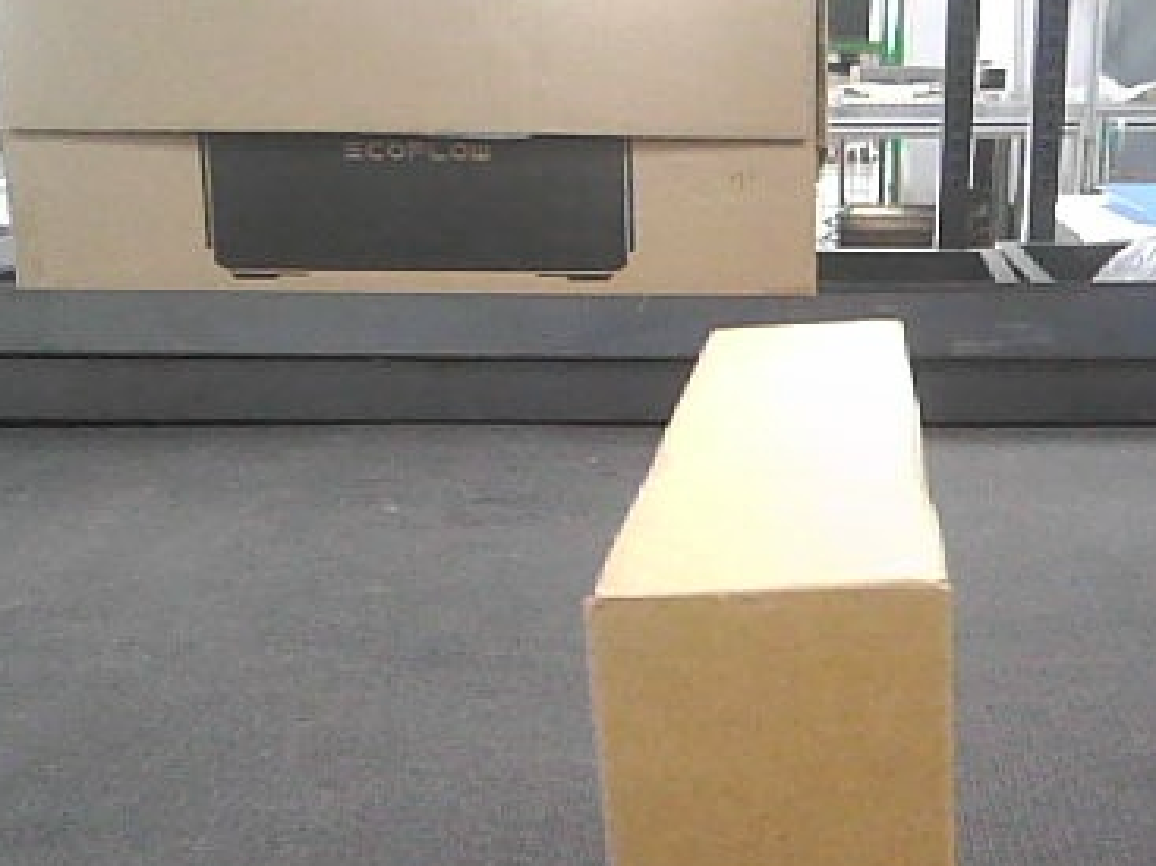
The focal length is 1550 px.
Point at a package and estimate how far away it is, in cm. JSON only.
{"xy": [770, 659], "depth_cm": 22.9}
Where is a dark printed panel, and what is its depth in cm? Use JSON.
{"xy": [420, 209], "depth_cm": 92.1}
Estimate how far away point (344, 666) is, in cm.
58.6
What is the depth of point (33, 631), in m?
0.621
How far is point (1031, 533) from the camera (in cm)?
73.9
